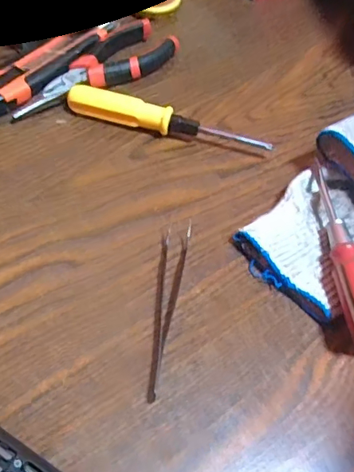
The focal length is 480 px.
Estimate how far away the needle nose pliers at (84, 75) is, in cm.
39.3
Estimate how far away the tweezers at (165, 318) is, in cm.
28.8
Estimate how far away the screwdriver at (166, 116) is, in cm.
36.1
